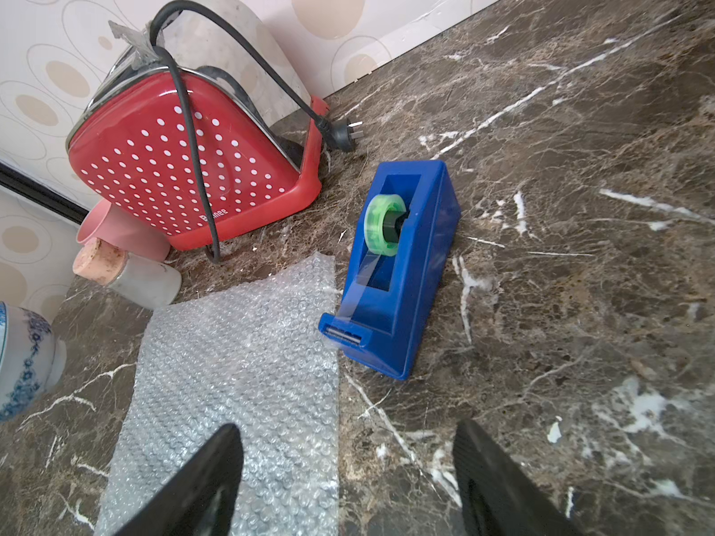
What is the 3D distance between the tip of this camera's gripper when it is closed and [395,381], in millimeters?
153

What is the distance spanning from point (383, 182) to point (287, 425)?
0.214 m

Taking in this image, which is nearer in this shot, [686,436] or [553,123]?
[686,436]

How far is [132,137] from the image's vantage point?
28.8 cm

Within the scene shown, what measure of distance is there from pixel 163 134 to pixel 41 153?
0.586m

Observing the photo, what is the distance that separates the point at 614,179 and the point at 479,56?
218 millimetres

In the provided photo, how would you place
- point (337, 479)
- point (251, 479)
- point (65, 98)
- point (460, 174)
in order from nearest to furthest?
point (337, 479)
point (251, 479)
point (460, 174)
point (65, 98)

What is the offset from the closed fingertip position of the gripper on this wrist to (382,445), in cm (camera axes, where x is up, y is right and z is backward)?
(-7.4, 2.1, -13.0)

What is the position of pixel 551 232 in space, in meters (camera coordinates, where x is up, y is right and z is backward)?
(0.026, 0.149, -0.237)

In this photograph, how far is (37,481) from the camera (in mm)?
400

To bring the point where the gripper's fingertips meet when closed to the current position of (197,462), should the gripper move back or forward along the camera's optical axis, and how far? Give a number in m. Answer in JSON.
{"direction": "back", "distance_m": 0.022}

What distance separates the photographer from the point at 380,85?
16.78 inches

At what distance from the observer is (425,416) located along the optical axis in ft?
0.726

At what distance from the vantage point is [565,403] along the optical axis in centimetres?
19.0

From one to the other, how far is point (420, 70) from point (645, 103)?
0.243m

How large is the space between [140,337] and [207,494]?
46.1cm

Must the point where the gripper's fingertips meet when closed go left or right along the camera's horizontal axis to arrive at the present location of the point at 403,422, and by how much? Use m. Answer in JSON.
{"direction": "right", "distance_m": 0.037}

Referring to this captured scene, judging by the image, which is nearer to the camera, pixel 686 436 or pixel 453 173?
pixel 686 436

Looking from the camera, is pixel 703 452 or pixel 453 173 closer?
pixel 703 452

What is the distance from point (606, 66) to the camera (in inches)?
10.86

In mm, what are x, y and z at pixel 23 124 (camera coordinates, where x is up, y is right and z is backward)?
(257, -642, -549)

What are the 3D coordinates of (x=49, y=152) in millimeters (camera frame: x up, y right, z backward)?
(226, -649, -605)

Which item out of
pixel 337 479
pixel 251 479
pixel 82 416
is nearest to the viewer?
pixel 337 479

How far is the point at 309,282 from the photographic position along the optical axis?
0.314 meters

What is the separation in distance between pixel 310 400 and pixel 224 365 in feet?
0.419

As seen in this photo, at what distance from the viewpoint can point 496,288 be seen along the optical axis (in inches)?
9.32

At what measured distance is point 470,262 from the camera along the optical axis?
0.255m
